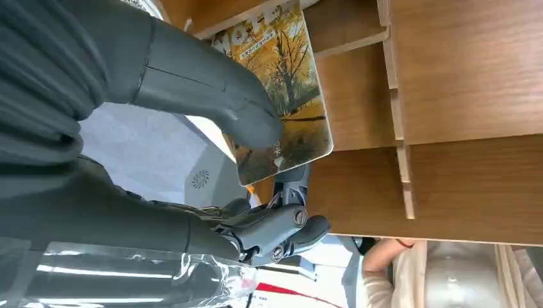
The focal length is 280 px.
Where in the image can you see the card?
(285,96)

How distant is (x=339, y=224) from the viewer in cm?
21.6

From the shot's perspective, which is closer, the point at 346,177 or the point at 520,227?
the point at 520,227

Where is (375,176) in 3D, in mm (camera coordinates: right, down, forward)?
(84, 17, 225)

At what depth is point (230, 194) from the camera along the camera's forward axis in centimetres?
127.0

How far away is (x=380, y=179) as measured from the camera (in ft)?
0.727

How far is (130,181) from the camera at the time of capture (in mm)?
3168

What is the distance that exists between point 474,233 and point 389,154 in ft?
0.264

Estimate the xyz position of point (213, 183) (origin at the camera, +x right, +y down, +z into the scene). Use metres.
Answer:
(-0.249, 0.119, 1.184)

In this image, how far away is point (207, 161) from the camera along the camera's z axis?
50.42 inches

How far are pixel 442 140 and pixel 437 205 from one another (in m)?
0.048

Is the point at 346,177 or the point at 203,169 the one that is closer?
the point at 346,177

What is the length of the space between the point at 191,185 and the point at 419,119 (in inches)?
45.72

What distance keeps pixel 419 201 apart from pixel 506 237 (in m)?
0.052

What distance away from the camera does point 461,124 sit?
190 mm

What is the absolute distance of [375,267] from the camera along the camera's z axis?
35.51 inches

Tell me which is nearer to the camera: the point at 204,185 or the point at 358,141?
the point at 358,141

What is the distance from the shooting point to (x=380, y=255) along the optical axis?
0.884 m
